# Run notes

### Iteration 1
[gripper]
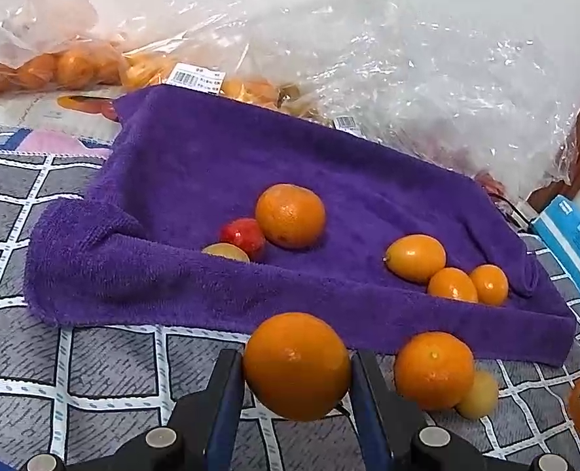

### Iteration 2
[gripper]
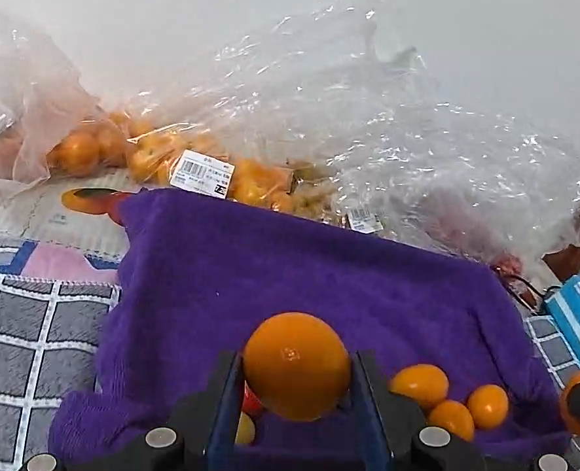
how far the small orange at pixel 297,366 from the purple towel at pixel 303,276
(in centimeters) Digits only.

22.3

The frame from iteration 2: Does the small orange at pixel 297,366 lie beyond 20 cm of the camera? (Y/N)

N.

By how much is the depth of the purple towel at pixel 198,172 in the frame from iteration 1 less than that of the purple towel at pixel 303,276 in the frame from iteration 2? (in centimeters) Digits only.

5.7

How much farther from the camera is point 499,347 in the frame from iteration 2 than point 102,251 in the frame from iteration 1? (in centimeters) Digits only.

17.9

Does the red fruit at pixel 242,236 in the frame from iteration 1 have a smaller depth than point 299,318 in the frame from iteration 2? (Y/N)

N.

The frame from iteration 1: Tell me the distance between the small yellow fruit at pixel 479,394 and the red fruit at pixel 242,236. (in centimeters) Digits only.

14.7

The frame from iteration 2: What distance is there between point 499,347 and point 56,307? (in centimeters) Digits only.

35.8

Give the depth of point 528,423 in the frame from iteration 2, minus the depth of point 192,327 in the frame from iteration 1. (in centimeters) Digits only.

9.2

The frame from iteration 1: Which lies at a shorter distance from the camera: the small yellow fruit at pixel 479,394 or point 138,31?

small yellow fruit at pixel 479,394

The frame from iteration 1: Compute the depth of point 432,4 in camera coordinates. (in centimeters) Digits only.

44.0

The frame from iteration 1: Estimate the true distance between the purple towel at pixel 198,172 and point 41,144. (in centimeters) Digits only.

11.8

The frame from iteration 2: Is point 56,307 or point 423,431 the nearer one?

point 423,431

